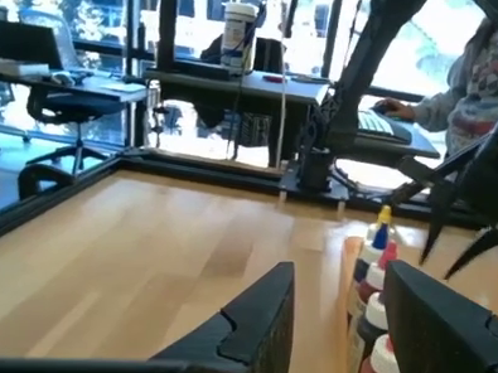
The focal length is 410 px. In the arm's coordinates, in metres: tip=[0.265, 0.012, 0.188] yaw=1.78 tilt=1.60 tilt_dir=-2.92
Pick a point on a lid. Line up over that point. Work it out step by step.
Lid: pixel (383, 361)
Spot straight below the gripper: below the image
Gap right in the image ≈ 0.064 m
Gap up in the image ≈ 0.107 m
Image right, in the arm's axes = (cos(yaw), sin(yaw)) = (cos(1.78), sin(1.78)) = (-0.208, 0.978)
Image up, in the arm's axes = (-sin(yaw), cos(yaw)) = (-0.978, -0.208)
Move = gap right × image right + gap up × image up = 0.064 × (-0.208, 0.978) + 0.107 × (-0.978, -0.208) = (-0.118, 0.040) m
Goal = tip + move = (0.265, 0.012) + (-0.118, 0.040) = (0.147, 0.052) m
Distance to move = √((-0.118)² + 0.040²) = 0.125 m
Lined up before the move (within 0.02 m)? 0.125 ≥ 0.02, so no
